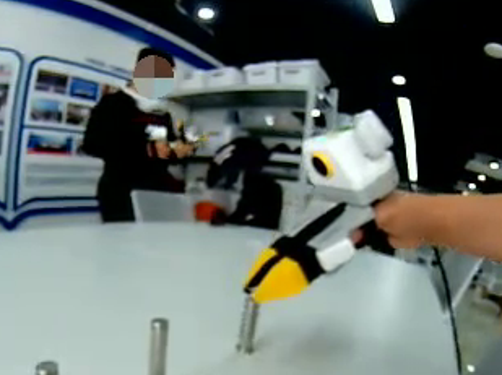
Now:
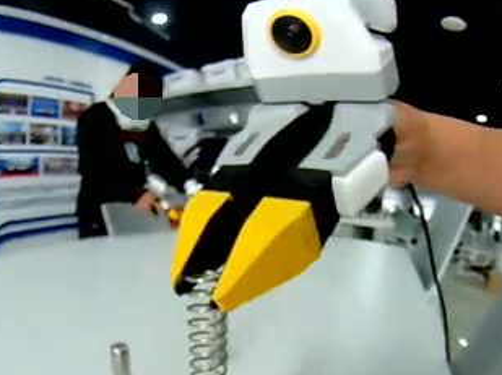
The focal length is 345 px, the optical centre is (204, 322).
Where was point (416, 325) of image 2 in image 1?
[434, 341]
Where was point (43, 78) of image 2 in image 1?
[84, 60]
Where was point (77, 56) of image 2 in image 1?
[120, 41]
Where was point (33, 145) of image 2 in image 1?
[68, 124]
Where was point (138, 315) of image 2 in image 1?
[168, 299]
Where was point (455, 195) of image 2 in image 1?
moved
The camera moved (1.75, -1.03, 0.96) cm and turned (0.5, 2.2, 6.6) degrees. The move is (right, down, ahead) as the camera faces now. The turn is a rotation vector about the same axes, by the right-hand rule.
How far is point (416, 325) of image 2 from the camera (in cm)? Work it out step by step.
In image 1: (434, 341)
Lens distortion: too large to triangulate
Depth by eye ≈ 41.9 cm
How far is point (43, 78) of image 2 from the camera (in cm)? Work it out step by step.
In image 1: (84, 60)
Lens distortion: too large to triangulate
Depth by eye ≈ 185.1 cm
